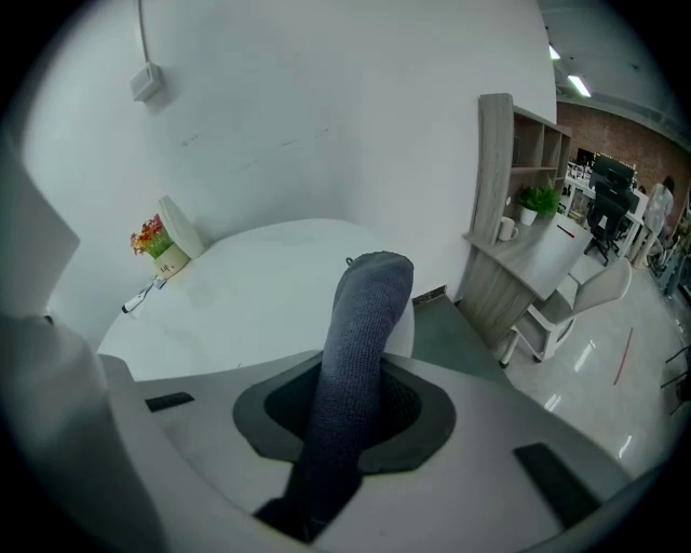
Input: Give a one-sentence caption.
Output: A gripper holds a dark knitted item over a table in an office.
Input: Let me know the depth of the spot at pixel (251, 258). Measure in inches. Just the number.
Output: 11.4
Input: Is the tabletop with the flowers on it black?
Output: No, it's white.
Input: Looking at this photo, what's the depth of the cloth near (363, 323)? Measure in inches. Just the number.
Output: 3.5
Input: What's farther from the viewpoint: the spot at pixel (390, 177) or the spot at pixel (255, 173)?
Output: spot at pixel (390, 177)
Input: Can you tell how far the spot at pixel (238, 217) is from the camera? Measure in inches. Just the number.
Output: 17.3
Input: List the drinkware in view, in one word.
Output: Mug
